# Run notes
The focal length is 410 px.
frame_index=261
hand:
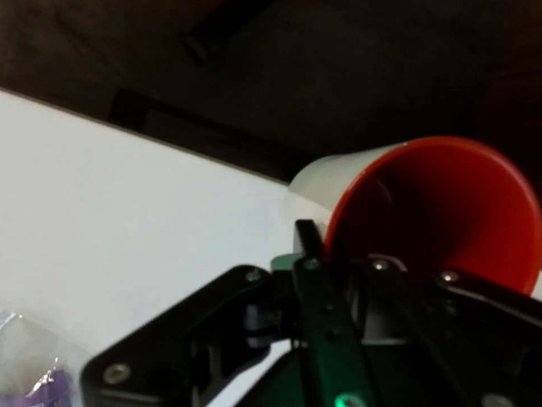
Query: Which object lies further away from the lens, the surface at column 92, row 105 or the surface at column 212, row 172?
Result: the surface at column 92, row 105
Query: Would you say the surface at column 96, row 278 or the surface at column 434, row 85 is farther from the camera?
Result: the surface at column 434, row 85
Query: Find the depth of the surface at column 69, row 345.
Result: approximately 31.3 centimeters
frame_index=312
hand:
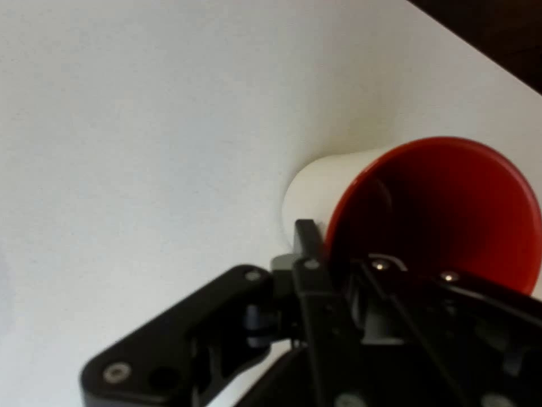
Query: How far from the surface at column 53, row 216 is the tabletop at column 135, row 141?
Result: approximately 6.3 centimeters
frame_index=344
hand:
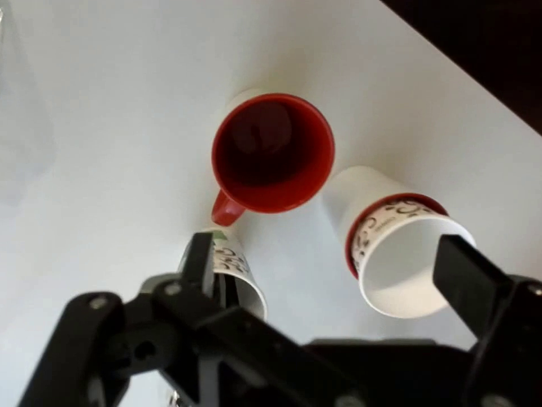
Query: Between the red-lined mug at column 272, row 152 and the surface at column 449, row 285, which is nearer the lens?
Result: the surface at column 449, row 285
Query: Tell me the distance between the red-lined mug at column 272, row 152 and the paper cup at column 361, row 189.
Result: approximately 9.5 centimeters
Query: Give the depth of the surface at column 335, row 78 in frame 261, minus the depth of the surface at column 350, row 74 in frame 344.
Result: 77.6 centimeters
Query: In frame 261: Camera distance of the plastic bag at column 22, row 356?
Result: approximately 30.8 centimeters
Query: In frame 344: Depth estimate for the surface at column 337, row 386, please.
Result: approximately 7.3 centimeters
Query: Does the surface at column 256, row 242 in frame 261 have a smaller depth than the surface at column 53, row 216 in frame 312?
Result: no
